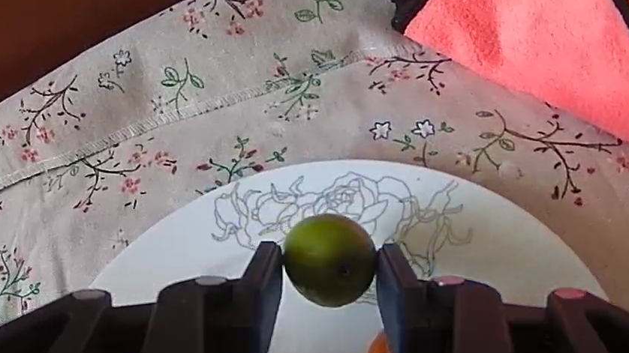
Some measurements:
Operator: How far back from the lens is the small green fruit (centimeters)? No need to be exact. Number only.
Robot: 13
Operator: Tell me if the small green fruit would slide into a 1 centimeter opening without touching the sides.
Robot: no
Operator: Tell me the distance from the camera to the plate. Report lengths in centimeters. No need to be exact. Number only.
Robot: 18
